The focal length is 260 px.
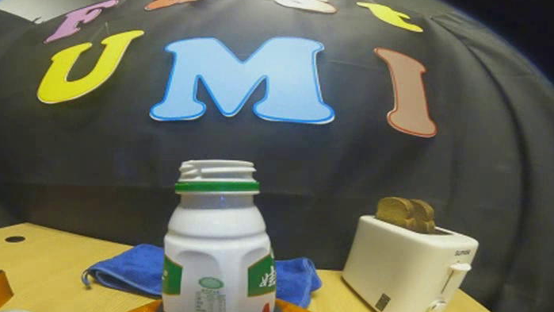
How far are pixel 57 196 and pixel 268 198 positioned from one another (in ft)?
1.85

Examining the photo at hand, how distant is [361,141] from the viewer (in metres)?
0.55

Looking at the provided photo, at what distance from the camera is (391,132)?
556 mm

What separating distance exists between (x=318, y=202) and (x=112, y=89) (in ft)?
1.85

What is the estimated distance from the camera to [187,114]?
21.19 inches

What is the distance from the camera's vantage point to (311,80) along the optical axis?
55.9 cm

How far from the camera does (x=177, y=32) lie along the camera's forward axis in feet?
1.85

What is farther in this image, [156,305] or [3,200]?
[3,200]

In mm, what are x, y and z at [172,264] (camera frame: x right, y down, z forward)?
(-44, 52, 96)

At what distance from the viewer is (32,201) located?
0.49m

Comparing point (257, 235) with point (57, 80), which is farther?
point (57, 80)

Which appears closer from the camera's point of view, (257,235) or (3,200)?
(257,235)

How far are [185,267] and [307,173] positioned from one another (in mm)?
459

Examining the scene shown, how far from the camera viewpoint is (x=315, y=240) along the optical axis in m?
0.53

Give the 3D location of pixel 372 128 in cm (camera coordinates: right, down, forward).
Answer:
(21.5, -8.2, 55.6)

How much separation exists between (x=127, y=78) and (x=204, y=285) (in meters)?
0.63

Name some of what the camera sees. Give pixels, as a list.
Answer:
- white plastic water bottle [216, 275]

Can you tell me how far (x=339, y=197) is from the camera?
21.22 inches
